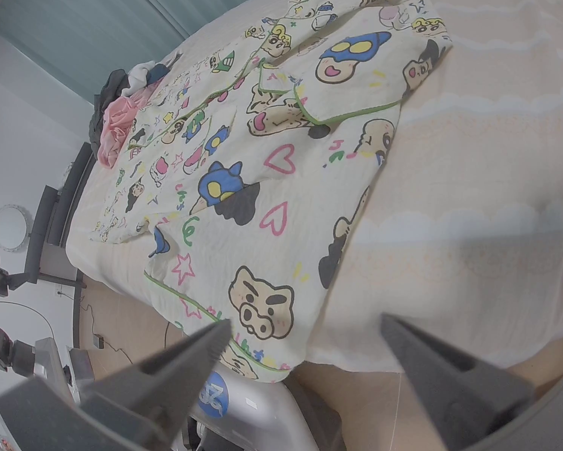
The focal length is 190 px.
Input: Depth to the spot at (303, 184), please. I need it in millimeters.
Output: Approx. 117 millimeters.
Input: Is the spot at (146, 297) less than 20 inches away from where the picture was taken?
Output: Yes.
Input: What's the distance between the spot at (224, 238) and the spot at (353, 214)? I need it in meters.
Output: Approx. 0.095 meters.
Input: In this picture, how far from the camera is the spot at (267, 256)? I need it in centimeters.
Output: Approx. 12.6 centimeters.
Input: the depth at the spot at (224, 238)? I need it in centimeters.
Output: Approx. 14.7 centimeters.
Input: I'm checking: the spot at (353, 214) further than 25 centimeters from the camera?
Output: No.
